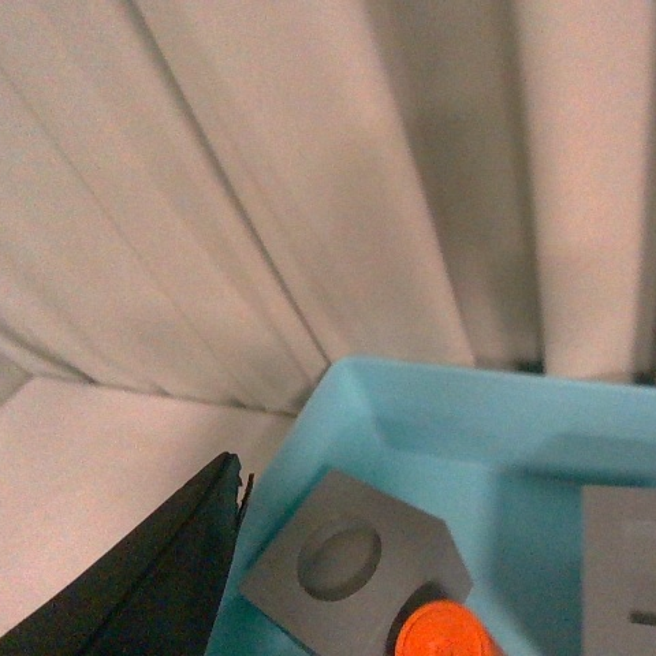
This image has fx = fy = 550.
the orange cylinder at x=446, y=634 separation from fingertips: 20 centimeters
